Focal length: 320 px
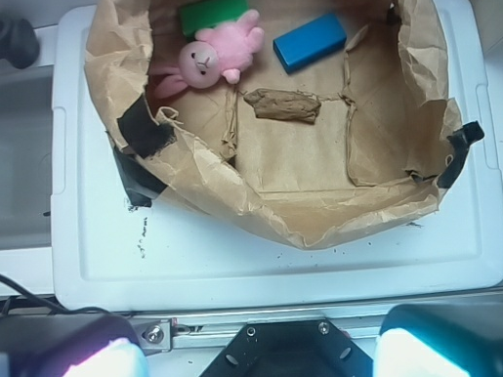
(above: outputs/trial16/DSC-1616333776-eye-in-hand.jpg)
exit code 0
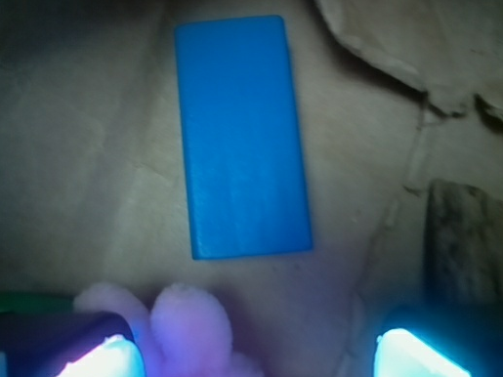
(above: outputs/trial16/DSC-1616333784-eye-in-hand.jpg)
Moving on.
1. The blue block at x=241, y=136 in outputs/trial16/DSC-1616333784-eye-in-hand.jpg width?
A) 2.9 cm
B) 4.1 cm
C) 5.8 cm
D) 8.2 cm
A
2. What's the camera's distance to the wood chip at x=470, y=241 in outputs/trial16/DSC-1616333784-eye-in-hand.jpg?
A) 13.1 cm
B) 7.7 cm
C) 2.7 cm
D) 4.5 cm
B
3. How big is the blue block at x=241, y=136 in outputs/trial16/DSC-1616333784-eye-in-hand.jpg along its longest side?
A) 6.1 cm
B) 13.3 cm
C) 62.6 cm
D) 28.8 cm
A
